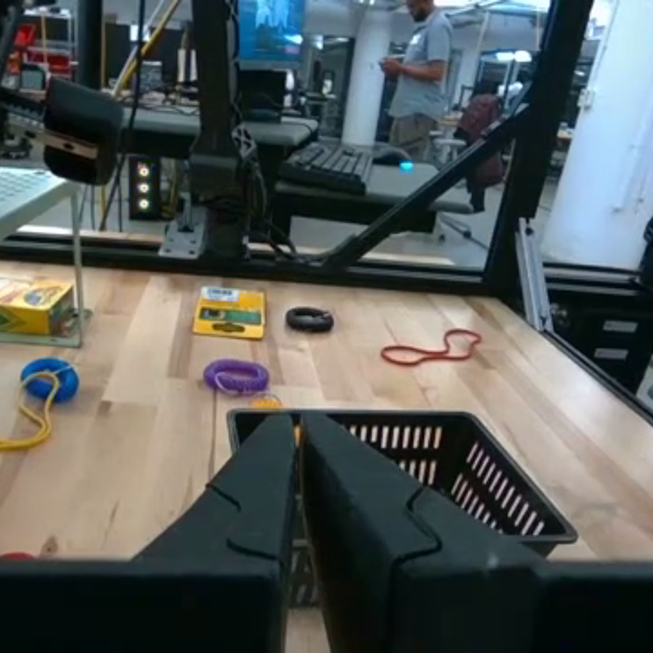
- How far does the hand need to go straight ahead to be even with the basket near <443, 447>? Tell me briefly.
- Around 9.0 inches forward.
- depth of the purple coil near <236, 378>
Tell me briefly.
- Somewhere near 19.6 inches.
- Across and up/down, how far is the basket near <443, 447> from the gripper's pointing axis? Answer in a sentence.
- It's 4.5 inches right and 5.5 inches down in the gripper's frame.
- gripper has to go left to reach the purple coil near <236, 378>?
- yes
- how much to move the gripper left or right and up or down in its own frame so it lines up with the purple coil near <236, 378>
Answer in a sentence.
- You'd move 0.7 inches left and 6.0 inches down.
